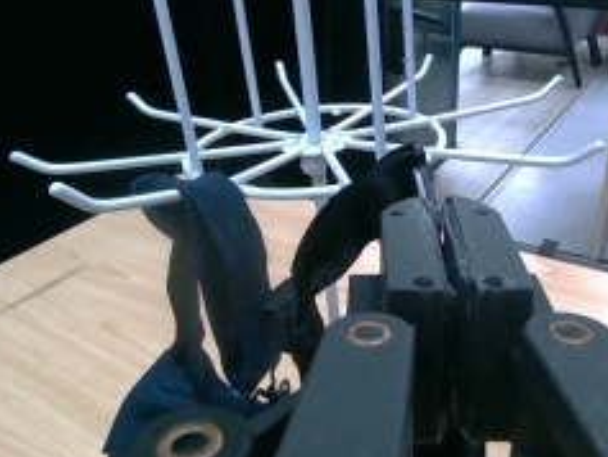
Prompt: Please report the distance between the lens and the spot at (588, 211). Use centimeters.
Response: 174.5 centimeters

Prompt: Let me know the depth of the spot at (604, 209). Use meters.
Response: 1.446 meters

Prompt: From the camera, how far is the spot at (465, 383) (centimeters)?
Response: 7.9 centimeters

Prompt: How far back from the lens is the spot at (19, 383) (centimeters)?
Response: 42.2 centimeters

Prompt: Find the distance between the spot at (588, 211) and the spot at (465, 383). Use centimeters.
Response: 190.9 centimeters

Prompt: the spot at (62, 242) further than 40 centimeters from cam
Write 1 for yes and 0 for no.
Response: 1

